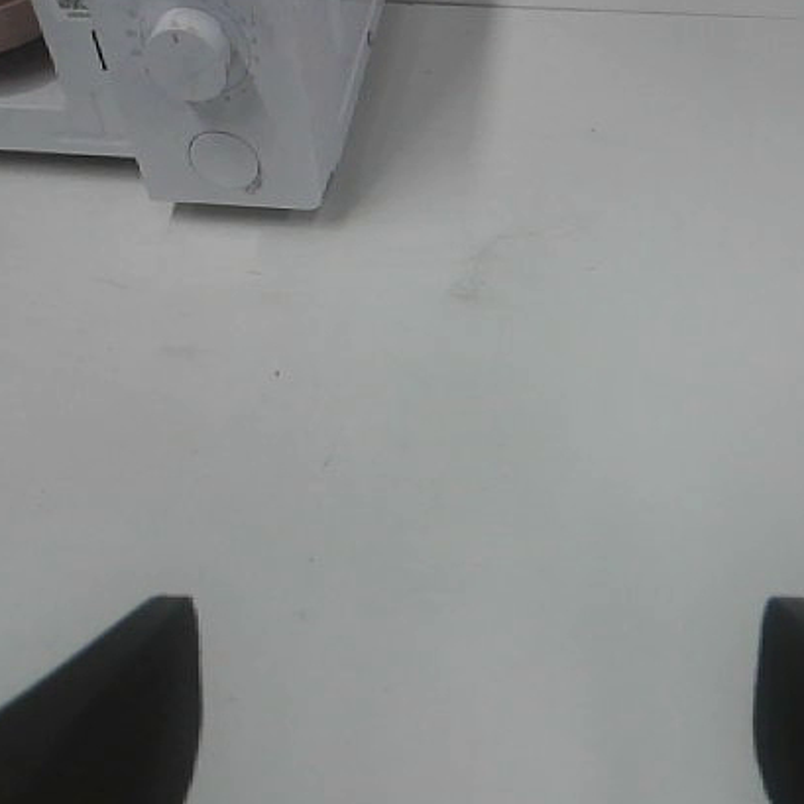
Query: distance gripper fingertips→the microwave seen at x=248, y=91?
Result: Looks like 40.2 centimetres.
